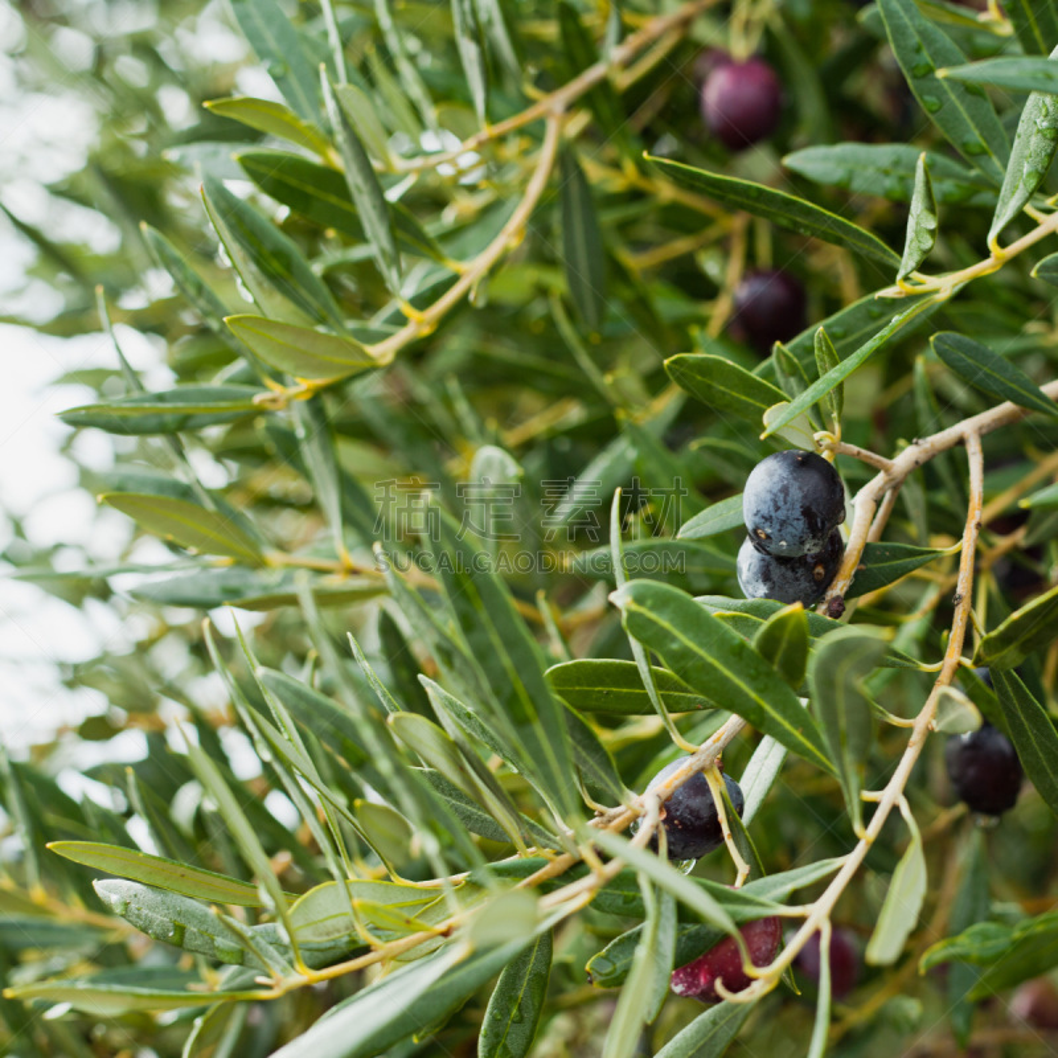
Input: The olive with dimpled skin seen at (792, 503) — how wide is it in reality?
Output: Around 1.6 cm across.
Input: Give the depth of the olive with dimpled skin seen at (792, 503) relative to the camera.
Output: Roughly 22.0 cm from the viewpoint.
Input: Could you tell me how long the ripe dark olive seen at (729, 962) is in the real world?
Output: Around 2.0 cm, longest side.
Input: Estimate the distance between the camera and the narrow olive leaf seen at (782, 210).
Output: Roughly 24.4 cm.
